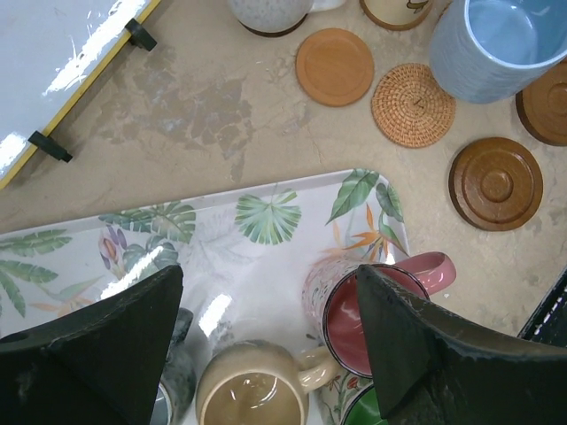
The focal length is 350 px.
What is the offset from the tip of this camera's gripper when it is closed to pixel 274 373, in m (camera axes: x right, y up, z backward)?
(-0.003, -0.103, -0.131)

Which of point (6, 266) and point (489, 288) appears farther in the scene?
point (489, 288)

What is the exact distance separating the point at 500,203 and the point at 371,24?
0.840 ft

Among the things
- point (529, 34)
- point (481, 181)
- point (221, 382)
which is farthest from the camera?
point (481, 181)

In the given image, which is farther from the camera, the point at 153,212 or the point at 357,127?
the point at 357,127

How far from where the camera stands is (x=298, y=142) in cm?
38.8

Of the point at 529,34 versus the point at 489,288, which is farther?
the point at 489,288

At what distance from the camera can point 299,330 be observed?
1.217ft

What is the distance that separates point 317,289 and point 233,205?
0.134 meters

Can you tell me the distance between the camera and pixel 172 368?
0.955 feet

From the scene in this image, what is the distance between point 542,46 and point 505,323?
29.3 cm

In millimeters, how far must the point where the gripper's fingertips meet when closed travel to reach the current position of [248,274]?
227

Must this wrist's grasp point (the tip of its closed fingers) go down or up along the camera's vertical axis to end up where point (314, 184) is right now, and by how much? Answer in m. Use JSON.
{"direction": "up", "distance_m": 0.059}

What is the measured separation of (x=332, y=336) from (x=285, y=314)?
0.104 m

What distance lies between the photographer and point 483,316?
15.54 inches

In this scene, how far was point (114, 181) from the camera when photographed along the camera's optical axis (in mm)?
370

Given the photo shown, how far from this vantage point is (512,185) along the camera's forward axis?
397 mm

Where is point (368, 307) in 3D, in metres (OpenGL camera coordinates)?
(0.030, -0.034, -0.126)

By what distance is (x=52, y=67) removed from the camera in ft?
1.080

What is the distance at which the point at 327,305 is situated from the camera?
25.7 cm

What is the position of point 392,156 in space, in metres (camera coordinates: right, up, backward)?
(0.121, 0.068, -0.395)

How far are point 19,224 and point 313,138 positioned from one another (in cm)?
32.9

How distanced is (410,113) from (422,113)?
0.53 inches

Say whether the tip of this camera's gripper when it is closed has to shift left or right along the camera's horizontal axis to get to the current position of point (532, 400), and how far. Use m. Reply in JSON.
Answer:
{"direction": "right", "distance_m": 0.043}

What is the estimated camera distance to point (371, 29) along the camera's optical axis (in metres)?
0.400

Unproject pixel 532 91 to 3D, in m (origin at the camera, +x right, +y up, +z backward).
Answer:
(0.289, 0.147, -0.403)

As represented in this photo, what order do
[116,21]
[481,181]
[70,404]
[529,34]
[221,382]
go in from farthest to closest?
1. [481,181]
2. [116,21]
3. [529,34]
4. [221,382]
5. [70,404]
